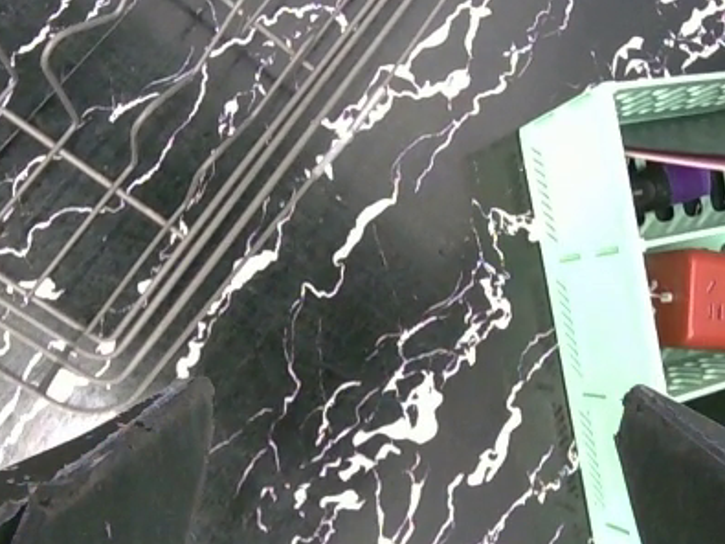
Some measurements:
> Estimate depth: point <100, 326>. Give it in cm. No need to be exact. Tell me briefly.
36 centimeters or so.
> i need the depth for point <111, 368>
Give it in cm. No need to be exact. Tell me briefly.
Roughly 36 centimeters from the viewpoint.
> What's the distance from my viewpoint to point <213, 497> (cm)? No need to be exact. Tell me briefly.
Around 37 centimeters.
